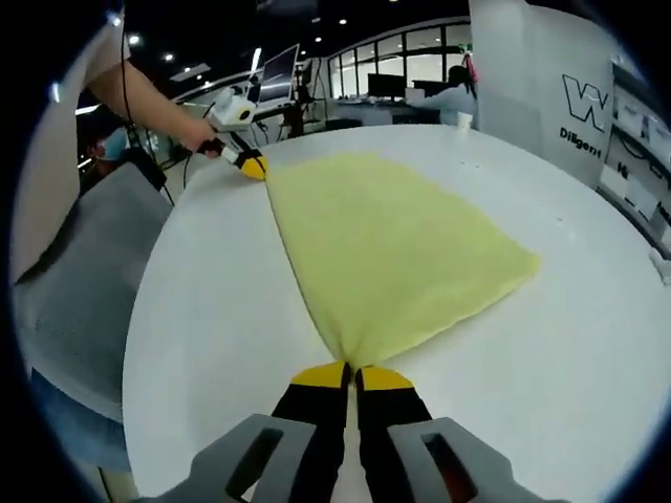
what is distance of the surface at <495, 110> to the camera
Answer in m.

Maybe 0.746 m.

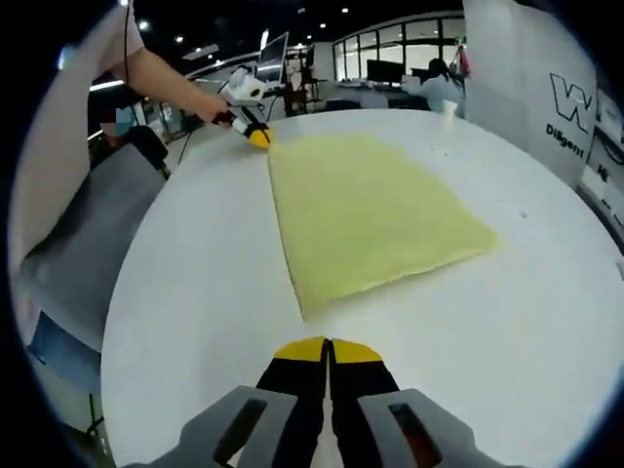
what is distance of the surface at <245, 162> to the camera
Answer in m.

Maybe 0.353 m.

